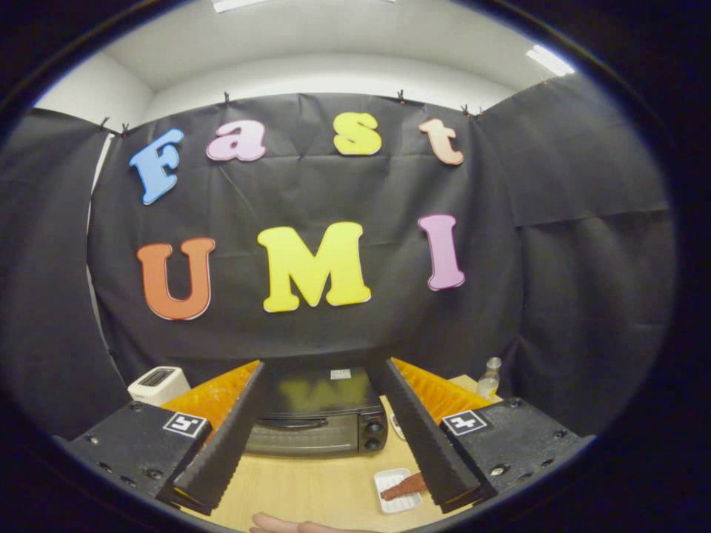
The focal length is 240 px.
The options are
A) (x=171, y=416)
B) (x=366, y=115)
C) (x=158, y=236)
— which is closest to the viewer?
(x=171, y=416)

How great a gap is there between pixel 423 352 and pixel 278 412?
593 mm

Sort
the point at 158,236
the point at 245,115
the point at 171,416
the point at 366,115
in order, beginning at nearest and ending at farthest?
the point at 171,416
the point at 158,236
the point at 245,115
the point at 366,115

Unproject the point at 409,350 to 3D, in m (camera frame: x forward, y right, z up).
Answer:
(0.793, 0.200, -0.342)

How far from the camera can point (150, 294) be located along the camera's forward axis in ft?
1.996

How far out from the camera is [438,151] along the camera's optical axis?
2.936 ft

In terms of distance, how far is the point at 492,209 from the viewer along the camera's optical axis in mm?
898

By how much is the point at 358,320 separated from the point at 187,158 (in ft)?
3.224

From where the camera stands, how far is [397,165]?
2.823 feet

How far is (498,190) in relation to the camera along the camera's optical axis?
0.912m

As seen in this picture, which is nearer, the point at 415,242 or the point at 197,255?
the point at 197,255

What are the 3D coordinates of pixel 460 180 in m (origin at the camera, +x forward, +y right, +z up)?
(0.889, 0.459, 0.416)

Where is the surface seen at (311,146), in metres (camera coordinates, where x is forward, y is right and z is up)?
(0.799, -0.155, 0.535)

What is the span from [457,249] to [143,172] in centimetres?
134.6

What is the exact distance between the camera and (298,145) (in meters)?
0.788

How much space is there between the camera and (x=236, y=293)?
0.694m

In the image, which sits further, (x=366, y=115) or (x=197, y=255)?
(x=366, y=115)

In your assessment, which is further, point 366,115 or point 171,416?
point 366,115

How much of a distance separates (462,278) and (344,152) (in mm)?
706

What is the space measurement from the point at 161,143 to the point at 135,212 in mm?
389

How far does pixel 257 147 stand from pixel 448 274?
90.2cm

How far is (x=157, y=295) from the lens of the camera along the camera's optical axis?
0.616m

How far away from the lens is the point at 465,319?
2.768 ft
